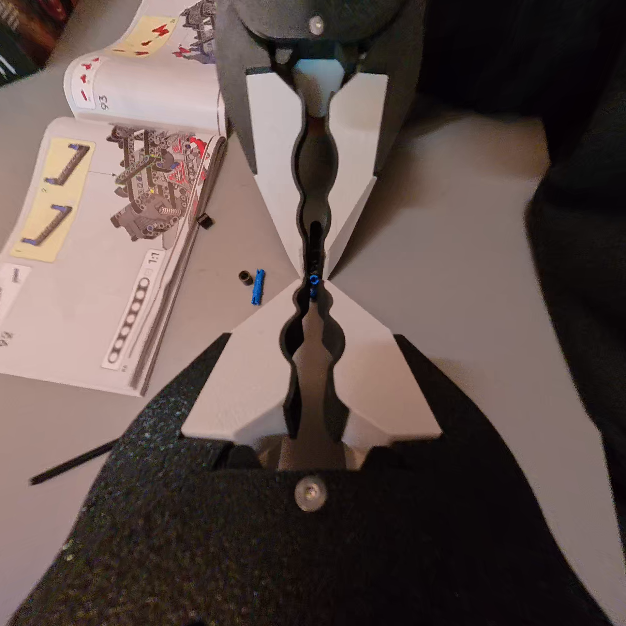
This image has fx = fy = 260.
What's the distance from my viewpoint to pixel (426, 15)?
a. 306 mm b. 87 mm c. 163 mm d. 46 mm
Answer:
c
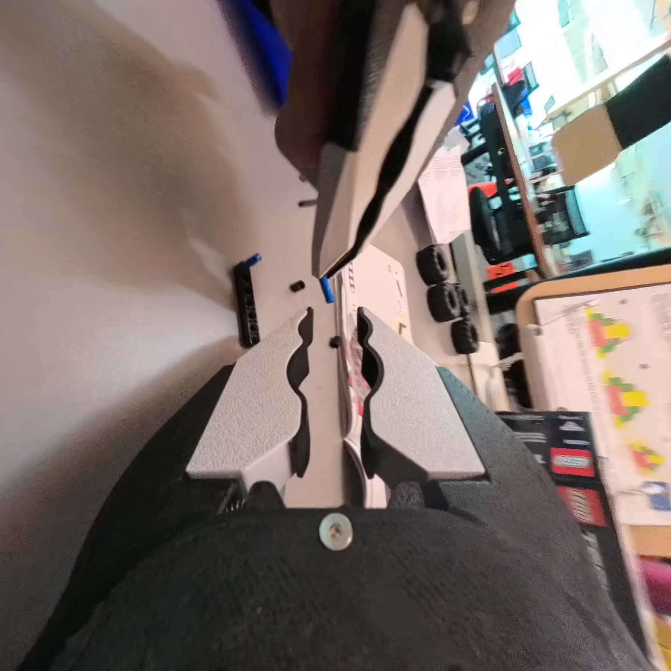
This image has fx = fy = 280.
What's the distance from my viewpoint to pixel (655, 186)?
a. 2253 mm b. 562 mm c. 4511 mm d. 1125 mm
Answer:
c
